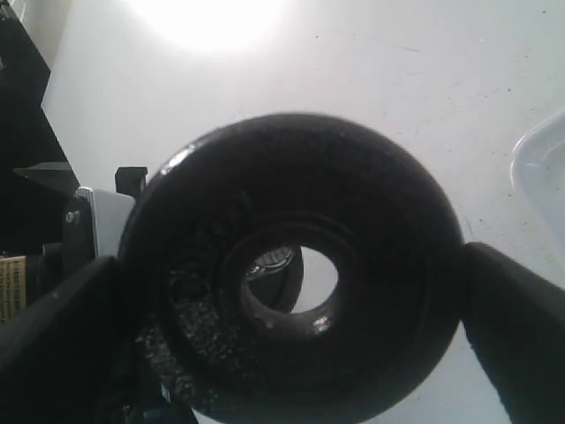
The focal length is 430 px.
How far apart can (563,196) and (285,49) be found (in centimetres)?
28.0

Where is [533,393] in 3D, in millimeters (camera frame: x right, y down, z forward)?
(46, 36, 80)

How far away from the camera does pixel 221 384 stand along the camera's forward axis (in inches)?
4.00

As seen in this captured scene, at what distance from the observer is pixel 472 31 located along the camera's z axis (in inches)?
12.00

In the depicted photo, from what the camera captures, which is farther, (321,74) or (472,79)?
(321,74)

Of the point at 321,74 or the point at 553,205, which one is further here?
the point at 321,74

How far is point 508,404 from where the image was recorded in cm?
8.7

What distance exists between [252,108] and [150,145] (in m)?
0.202

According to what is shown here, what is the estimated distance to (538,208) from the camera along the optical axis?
0.859ft

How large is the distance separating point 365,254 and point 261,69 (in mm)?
383

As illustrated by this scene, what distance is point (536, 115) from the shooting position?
270 millimetres

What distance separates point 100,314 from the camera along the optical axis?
0.093m

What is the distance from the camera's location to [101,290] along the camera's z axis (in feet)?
0.309

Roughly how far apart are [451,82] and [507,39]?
0.138 feet

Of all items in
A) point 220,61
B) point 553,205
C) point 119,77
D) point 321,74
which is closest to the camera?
point 553,205

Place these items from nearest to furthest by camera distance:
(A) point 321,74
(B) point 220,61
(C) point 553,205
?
(C) point 553,205
(A) point 321,74
(B) point 220,61

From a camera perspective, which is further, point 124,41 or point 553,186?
point 124,41

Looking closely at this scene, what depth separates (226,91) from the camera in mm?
491

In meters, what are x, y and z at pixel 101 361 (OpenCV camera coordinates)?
(-0.038, 0.035, 0.093)

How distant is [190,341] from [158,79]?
0.553m

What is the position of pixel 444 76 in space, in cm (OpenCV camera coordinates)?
(11.7, -8.5, 31.5)

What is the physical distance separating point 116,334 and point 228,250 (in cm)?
3.1

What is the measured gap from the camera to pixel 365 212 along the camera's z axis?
9.9cm
